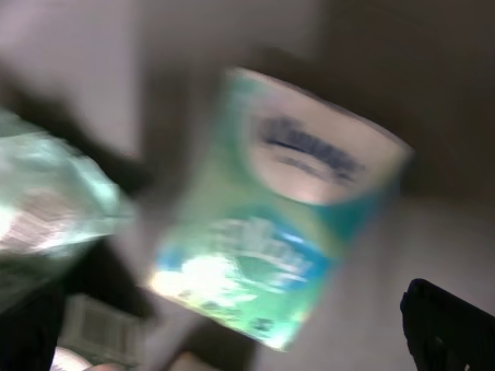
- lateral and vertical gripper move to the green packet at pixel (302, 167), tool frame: 21 mm to the right, 31 mm up.
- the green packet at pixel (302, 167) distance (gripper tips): 41 mm.
